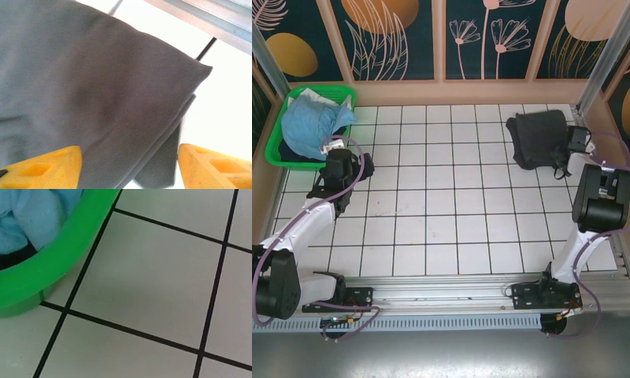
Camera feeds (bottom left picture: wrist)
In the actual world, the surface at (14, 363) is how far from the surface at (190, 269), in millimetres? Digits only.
144

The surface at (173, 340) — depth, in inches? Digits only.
10.3

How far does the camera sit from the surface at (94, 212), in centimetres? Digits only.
19.0

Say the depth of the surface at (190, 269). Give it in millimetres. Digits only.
291

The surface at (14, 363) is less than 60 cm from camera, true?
yes

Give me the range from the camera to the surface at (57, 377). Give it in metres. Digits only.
0.243

